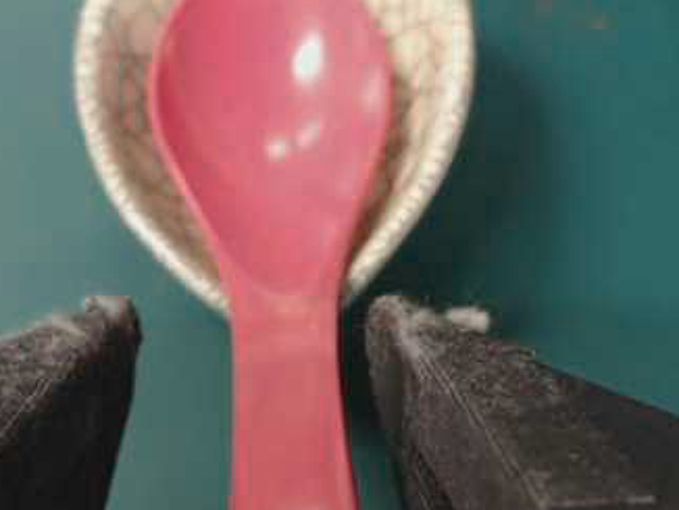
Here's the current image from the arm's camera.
### Where in the image can you see the spoon?
column 275, row 304

### Estimate the distance that separates the surface at column 207, row 44 and the surface at column 669, row 5. A rough figure will do. Reply in plain English.
Estimated: 9cm.

